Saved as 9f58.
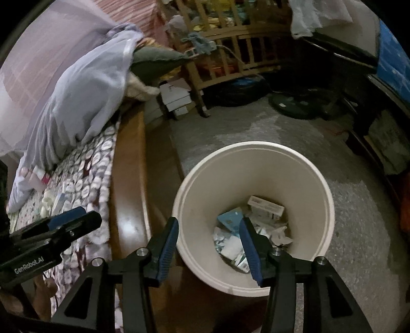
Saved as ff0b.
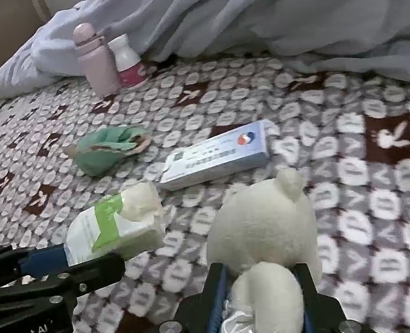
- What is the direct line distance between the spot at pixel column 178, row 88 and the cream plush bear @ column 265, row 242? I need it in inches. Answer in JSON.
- {"answer_in": 15.9}
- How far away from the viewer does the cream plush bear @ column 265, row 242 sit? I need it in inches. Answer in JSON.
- {"answer_in": 4.3}
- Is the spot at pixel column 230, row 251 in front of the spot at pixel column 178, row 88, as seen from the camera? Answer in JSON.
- {"answer": true}
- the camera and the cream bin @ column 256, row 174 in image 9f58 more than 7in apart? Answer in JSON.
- {"answer": true}
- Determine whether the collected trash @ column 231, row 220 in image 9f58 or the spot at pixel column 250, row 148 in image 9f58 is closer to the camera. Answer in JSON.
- {"answer": "spot at pixel column 250, row 148 in image 9f58"}
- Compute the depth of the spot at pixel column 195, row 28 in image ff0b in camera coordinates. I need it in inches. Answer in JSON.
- {"answer_in": 16.0}
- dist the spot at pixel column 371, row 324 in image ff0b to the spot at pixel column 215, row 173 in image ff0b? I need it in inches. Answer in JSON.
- {"answer_in": 7.5}
